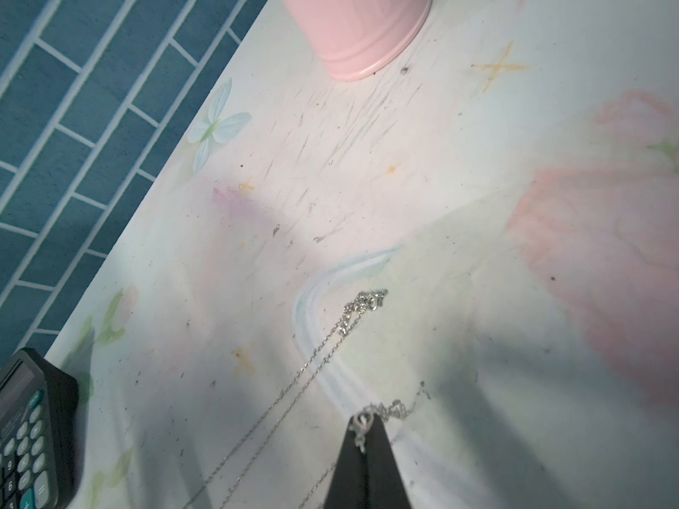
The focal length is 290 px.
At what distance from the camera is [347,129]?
8.13 inches

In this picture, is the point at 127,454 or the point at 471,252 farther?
the point at 127,454

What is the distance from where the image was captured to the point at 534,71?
0.143 metres

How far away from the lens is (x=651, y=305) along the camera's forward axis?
0.090 m

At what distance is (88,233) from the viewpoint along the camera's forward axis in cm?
40.6

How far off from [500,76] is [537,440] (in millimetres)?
164

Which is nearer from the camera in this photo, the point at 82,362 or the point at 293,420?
the point at 293,420

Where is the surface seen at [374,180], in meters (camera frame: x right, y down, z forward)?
(0.022, -0.042, 0.177)

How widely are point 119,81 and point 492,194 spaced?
1.424 feet

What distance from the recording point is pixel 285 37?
0.996ft

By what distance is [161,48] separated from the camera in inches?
14.65

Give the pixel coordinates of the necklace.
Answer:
(385, 412)

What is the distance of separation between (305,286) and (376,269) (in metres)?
0.049

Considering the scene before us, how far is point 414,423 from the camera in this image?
11.9 cm

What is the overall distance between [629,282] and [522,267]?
0.034 metres

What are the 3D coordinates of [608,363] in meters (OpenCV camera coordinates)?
(0.093, 0.035, 0.091)

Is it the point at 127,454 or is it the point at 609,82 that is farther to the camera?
the point at 127,454

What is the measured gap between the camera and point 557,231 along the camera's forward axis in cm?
11.3
